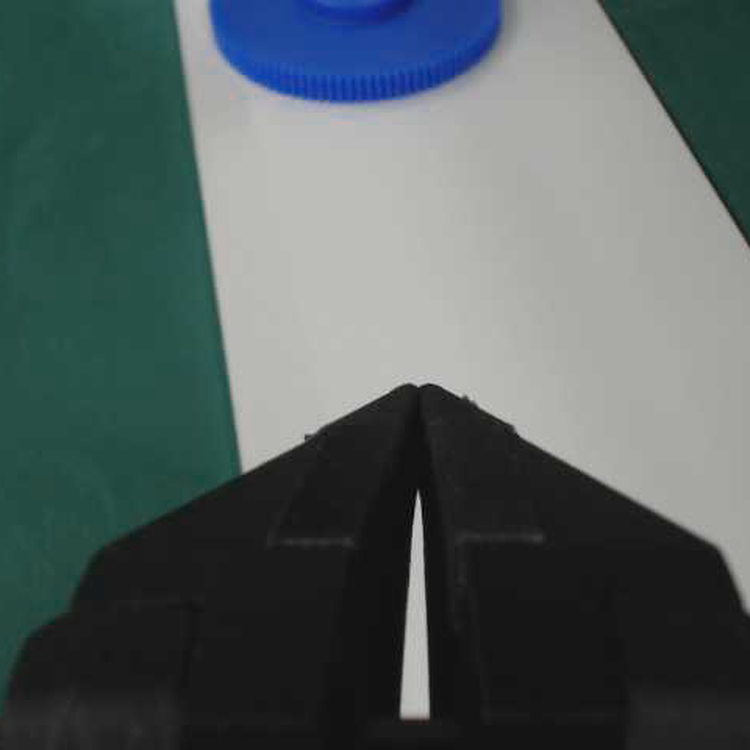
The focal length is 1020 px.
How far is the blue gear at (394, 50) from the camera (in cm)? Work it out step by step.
Actual size ≈ 13.2 cm
Opposite edges: (222, 50), (488, 50)
Size in the image = 488 − 222 = 266 px
Depth = focal length × actual size ÷ size in the image = 1020 × 13.2 ÷ 266 = 50.6 cm
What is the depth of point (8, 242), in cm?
45.4
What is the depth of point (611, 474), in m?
0.347
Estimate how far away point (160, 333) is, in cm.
41.0
